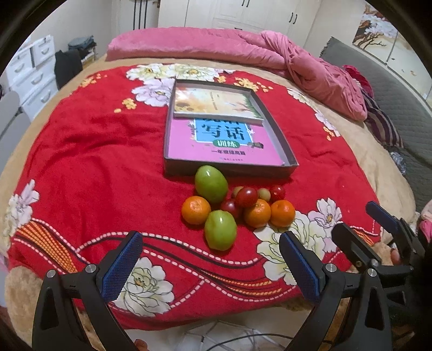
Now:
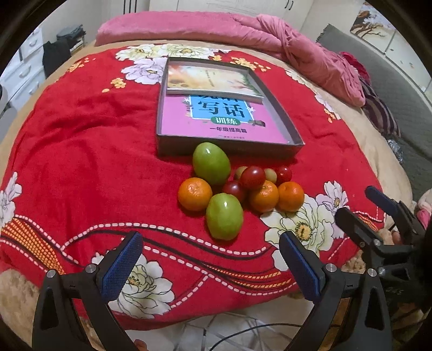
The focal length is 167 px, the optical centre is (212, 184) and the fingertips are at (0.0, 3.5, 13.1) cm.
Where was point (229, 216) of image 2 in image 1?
[224, 230]
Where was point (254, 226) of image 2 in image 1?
[247, 239]
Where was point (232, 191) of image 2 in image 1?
[228, 208]
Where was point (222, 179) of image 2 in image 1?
[220, 198]
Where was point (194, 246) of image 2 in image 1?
[193, 255]
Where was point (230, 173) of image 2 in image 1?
[227, 193]
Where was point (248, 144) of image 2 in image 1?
[245, 166]
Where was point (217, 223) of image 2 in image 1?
[213, 236]
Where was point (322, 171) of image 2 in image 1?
[316, 189]
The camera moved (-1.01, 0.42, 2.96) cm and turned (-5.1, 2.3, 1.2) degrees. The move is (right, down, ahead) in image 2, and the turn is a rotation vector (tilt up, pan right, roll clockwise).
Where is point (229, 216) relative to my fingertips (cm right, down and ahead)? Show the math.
Same point in image 1: (224, 230)
Lens distortion: small
Without the rotation = (224, 230) rotated by (5.1, -2.3, -1.2) degrees = (218, 214)
Shift in x = 218 - 229 = -11 px
Pixels from centre = 218 - 212 = 6 px
Depth = (focal length · move right - pixels from centre · move ahead) / shift = (167 · (-1.01) - 6 · 2.96) / (-11) = (-168.67 - 17.76) / (-11) = -186.43 / (-11) = 16.9 cm
Right of the camera = (x - centre x) · depth / focal length = (229 - 212) · 16.9 / 167 = 1.7 cm
Down from the camera = (y - centre y) · depth / focal length = (216 - 184) · 16.9 / 167 = 3.2 cm
From the fingertips = (right, down, depth) - fingertips = (1.7, 3.2, 16.9) - (0.0, 3.5, 13.1) = (1.7, -0.3, 3.8) cm
Would the fingertips close on that exact spot? no
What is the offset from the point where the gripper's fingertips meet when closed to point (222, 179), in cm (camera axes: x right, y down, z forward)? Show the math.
Same point in image 1: (220, 198)
Lens distortion: small
Without the rotation = (220, 198) rotated by (5.1, -2.3, -1.2) degrees = (213, 183)
Shift in x = 213 - 222 = -9 px, too small to triangulate
Estimated depth ≈ 19.5 cm
Right of the camera = (x - centre x) · depth / focal length = (222 - 212) · 19.5 / 167 = 1.2 cm
Down from the camera = (y - centre y) · depth / focal length = (179 - 184) · 19.5 / 167 = -0.6 cm
From the fingertips = (right, down, depth) - fingertips = (1.2, -0.6, 19.5) - (0.0, 3.5, 13.1) = (1.2, -4.1, 6.4) cm
Would the fingertips close on that exact spot? no
